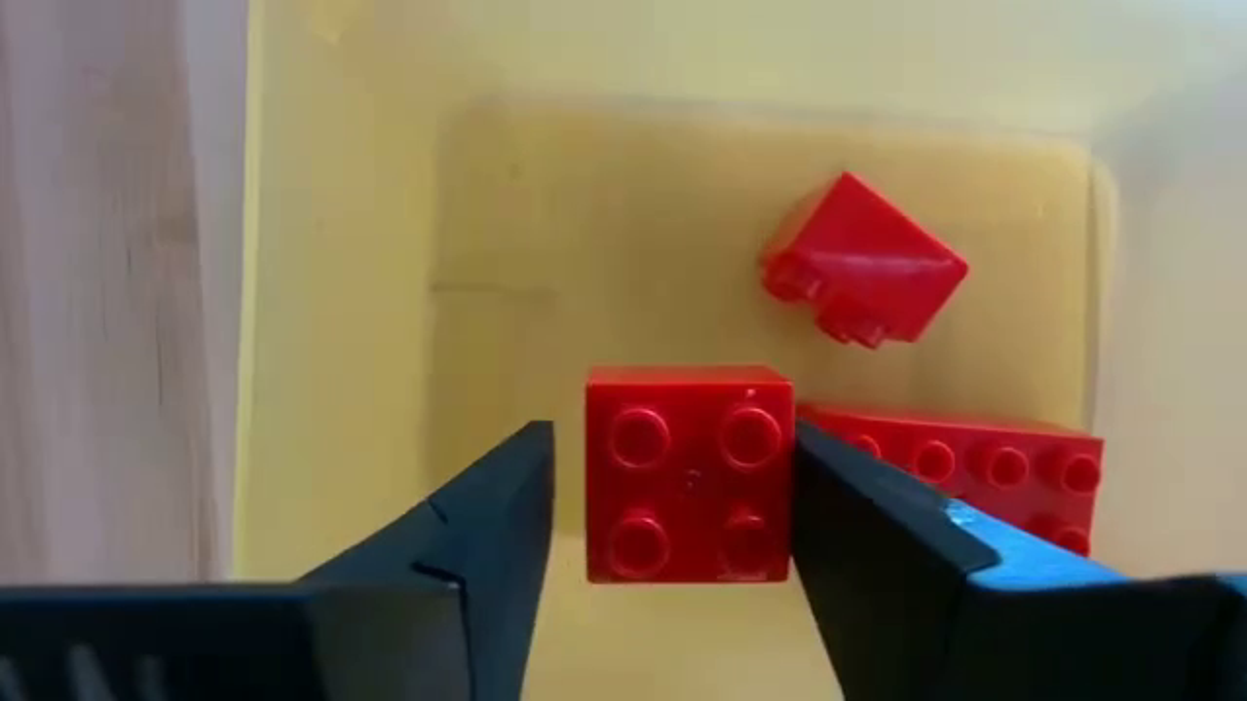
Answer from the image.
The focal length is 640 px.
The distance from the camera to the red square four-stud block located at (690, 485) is 10 cm.
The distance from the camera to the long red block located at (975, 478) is 14 cm.
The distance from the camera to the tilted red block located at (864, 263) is 13 cm.
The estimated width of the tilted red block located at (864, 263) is 3 cm.
